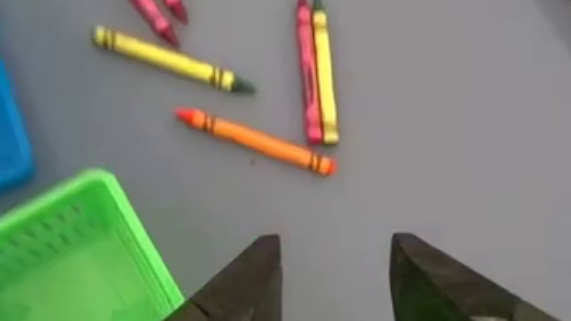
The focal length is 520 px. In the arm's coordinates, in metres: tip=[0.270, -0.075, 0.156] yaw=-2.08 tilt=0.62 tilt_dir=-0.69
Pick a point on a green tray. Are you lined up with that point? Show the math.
Green tray: pixel (5, 293)
Where the gripper would land if it went straight down: (267, 291)
Error right in the picture ≈ -0.126 m
Error up in the picture ≈ -0.002 m
Picture right, in the arm's axes = (cos(yaw), sin(yaw)) = (cos(-2.08), sin(-2.08)) = (-0.487, -0.873)
Picture up, in the arm's axes = (-sin(yaw), cos(yaw)) = (0.873, -0.487)
Move = error right · picture right + error up · picture up = -0.126 · (-0.487, -0.873) + (-0.002) · (0.873, -0.487) = (0.060, 0.111) m
Target = tip + move = (0.270, -0.075) + (0.060, 0.111) = (0.330, 0.036) m
Distance to move = √(0.060² + 0.111²) = 0.126 m
Lined up (within 0.02 m)? 0.126 ≥ 0.02, so no
